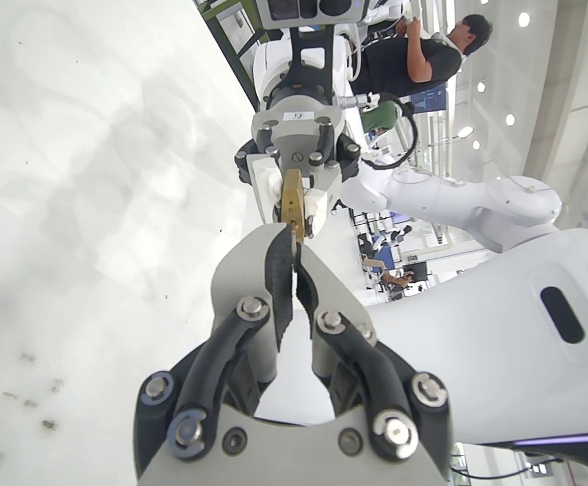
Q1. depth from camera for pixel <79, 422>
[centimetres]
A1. roughly 18.1 cm

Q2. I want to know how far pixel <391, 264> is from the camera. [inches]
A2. roughly 221.0 in

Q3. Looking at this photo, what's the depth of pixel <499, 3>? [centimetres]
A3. roughly 398.7 cm

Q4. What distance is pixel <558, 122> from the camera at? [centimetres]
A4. roughly 405.3 cm

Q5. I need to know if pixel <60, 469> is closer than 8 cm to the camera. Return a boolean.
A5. false

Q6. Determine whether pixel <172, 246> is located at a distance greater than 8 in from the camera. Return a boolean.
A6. true

